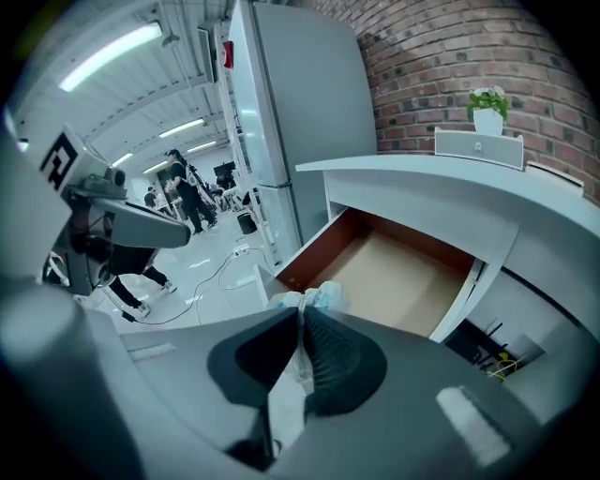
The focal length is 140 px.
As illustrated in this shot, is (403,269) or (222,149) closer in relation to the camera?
(403,269)

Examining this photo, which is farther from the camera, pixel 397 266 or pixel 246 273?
pixel 246 273

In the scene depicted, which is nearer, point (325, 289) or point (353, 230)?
point (325, 289)

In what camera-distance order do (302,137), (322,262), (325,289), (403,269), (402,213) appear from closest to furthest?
(325,289) → (402,213) → (403,269) → (322,262) → (302,137)

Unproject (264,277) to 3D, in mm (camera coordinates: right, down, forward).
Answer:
(-76, 78, 269)

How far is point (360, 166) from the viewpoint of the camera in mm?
132

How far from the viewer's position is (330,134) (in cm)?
45.4

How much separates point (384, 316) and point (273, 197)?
500 millimetres

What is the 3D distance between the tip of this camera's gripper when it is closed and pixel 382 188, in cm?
17.9

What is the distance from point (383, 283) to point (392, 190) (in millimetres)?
196

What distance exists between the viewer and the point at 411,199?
13.8 cm

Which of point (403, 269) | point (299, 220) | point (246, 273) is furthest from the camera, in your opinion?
point (246, 273)

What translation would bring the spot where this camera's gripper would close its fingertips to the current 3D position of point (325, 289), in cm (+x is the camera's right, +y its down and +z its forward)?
(2.6, -1.0, 1.0)

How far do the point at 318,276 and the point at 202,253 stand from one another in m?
1.782

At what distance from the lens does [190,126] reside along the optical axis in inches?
94.36

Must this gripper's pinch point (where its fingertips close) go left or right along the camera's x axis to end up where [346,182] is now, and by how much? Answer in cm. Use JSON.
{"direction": "right", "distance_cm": 8.5}

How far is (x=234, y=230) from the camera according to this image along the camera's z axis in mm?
2051

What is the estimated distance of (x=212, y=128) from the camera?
3366 mm

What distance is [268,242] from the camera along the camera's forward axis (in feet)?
3.489

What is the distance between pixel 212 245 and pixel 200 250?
0.184m

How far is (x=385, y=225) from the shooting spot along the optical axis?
31.7 centimetres

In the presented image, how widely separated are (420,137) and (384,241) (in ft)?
1.693

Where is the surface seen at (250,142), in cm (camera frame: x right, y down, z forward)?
(-24.1, -44.1, 55.9)

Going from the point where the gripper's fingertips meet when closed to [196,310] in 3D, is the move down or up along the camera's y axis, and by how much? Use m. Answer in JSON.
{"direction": "down", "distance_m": 0.480}

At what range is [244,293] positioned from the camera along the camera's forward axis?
0.939 metres

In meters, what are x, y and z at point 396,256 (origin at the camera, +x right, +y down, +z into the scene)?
(0.210, 0.040, 0.285)

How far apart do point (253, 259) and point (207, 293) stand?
50.7 cm
